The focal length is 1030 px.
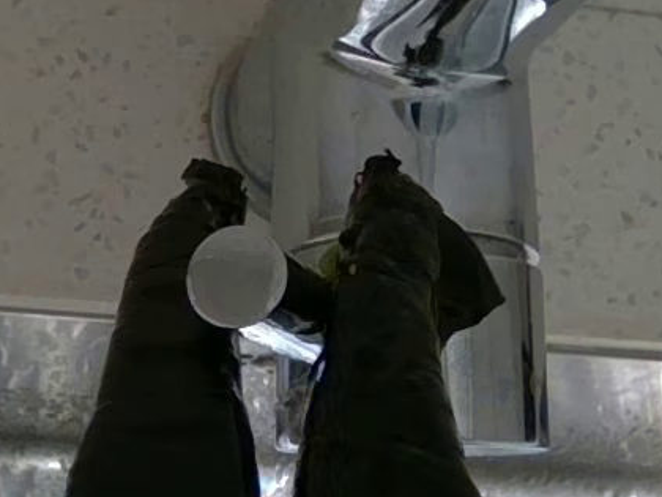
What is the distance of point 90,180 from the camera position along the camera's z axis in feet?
0.733

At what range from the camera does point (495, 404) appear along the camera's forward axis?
0.561ft

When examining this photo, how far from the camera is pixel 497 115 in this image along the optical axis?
0.577ft

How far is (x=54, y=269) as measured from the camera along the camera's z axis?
0.217m

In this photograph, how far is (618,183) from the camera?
0.252m

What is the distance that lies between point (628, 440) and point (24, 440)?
0.725ft

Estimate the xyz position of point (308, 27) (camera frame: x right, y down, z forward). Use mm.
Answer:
(-4, -37, 176)

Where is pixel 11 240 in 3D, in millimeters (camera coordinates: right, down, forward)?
(-69, -2, 217)

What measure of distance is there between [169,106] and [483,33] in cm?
9.2

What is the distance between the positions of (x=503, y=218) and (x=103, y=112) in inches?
3.87

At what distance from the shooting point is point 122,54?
0.231 metres

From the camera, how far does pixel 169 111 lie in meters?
0.231

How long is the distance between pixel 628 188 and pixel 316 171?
0.344 feet

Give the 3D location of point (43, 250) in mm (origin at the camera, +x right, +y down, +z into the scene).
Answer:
(-62, 0, 218)

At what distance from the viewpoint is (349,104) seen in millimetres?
172

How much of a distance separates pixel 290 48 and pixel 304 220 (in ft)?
0.102

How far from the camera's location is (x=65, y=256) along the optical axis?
21.9 cm
